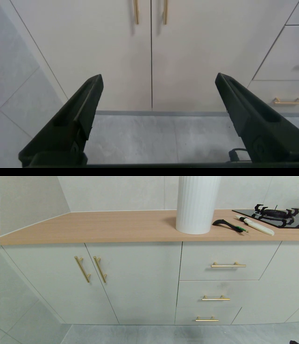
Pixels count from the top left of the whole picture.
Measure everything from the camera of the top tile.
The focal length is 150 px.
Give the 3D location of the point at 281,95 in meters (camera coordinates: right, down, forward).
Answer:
(0.605, 0.047, 0.679)

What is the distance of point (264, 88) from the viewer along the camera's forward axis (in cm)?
64.8

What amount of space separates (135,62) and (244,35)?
37.4 centimetres

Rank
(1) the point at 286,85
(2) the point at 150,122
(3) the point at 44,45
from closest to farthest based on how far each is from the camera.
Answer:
(3) the point at 44,45 → (1) the point at 286,85 → (2) the point at 150,122

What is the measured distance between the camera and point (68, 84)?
67.3cm

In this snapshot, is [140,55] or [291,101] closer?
[140,55]

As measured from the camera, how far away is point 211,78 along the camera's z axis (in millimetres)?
615

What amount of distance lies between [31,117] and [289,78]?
3.357 feet

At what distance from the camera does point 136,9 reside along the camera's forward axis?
1.411 feet

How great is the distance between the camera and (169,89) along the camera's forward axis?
66.1 cm

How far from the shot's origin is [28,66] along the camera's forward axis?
0.556 meters

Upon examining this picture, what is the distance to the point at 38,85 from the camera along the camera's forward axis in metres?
0.601

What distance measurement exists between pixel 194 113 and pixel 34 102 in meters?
0.761

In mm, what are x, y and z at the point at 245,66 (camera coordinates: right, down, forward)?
(372, -72, 571)

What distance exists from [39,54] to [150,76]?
0.424 metres

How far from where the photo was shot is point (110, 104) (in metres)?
0.757

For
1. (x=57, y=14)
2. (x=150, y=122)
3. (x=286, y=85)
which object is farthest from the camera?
(x=150, y=122)

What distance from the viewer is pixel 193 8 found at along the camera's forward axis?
0.433 metres

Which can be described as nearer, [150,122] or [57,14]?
[57,14]

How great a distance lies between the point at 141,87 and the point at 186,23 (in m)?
0.313

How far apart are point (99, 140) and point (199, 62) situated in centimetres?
62.5

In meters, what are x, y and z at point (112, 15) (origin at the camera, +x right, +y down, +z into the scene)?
(-0.105, -0.209, 0.454)
